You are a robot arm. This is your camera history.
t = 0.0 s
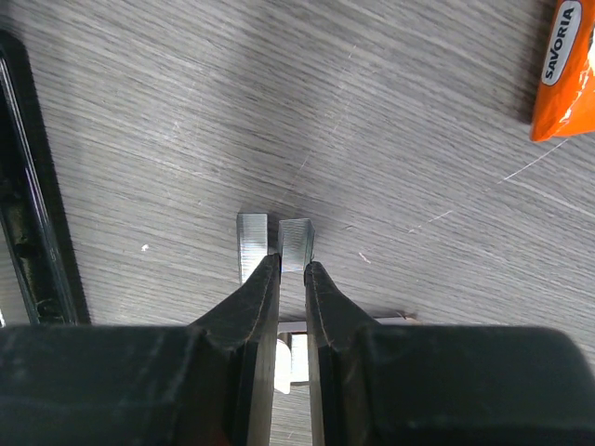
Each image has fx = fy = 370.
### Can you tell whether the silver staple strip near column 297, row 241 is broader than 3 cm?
no

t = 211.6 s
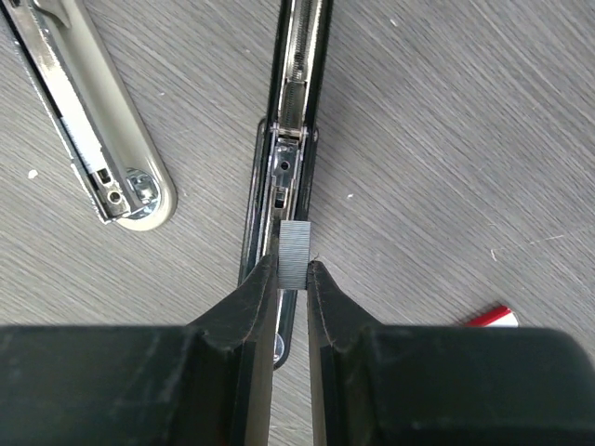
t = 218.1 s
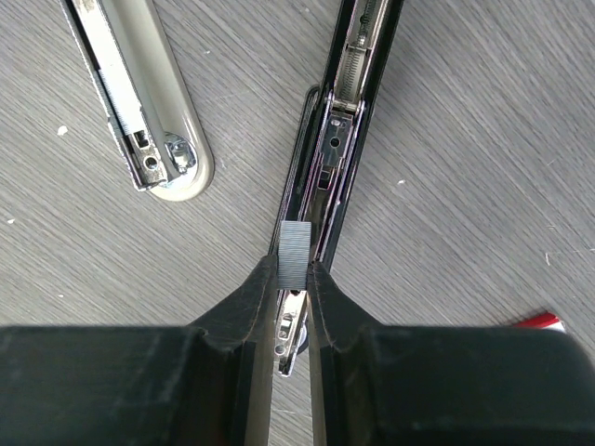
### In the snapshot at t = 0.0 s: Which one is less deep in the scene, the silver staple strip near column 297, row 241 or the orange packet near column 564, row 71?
the orange packet

